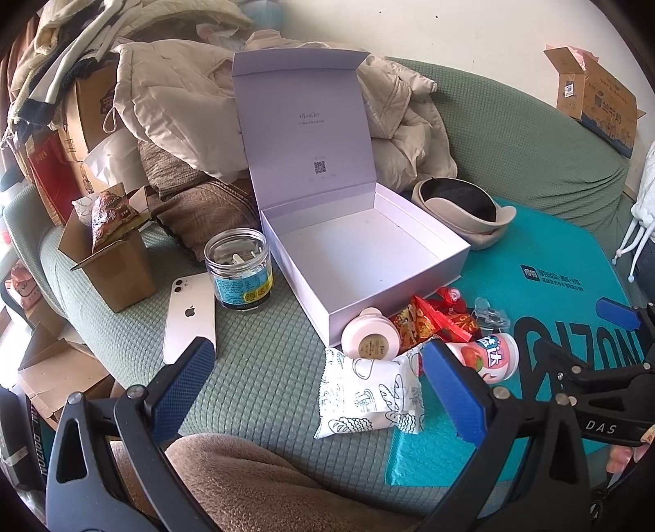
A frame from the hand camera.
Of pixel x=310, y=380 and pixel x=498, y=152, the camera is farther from pixel x=498, y=152.
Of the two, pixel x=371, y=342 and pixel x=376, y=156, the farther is pixel x=376, y=156.
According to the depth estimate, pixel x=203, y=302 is 301mm from the camera.
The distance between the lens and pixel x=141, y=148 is 340mm.
